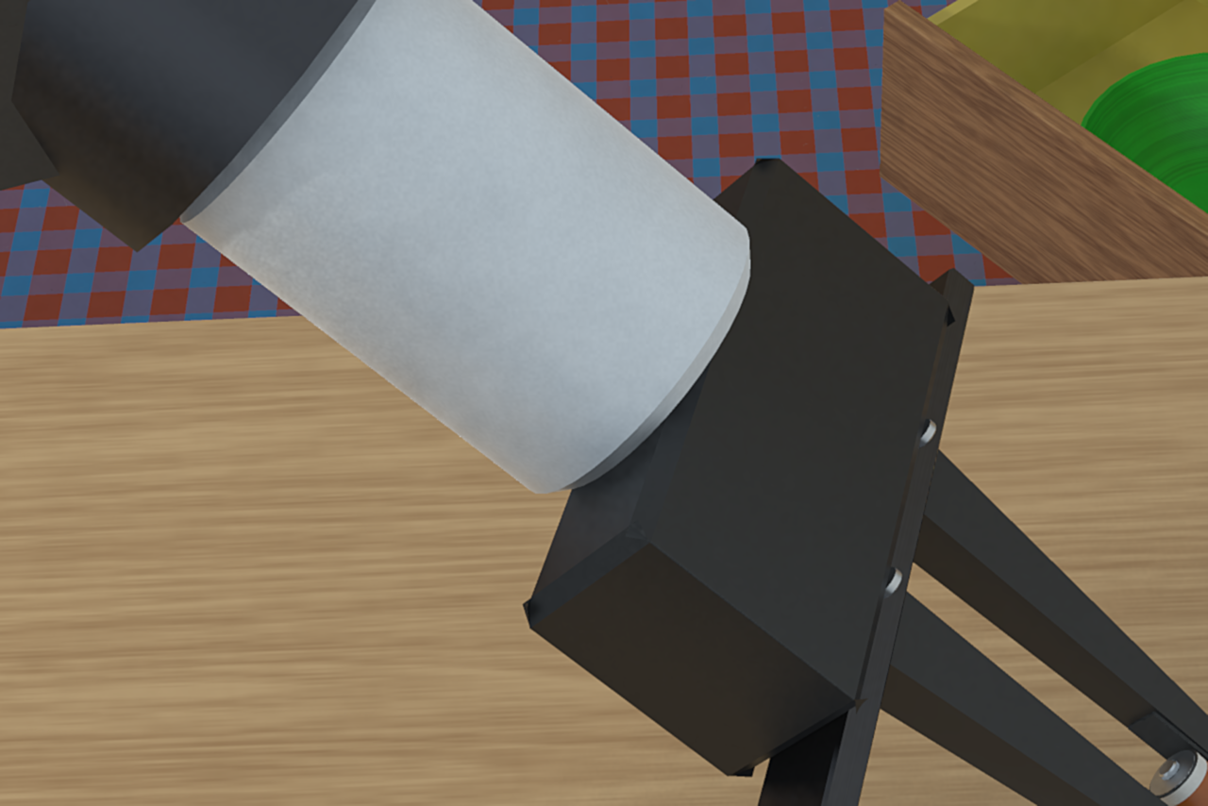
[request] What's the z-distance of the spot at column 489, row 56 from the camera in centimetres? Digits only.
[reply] 35.8
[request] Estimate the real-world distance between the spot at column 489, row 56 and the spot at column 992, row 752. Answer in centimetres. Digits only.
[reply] 13.2
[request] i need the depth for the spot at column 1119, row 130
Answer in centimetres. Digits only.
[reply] 150.9
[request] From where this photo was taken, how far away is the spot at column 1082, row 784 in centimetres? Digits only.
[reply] 39.8
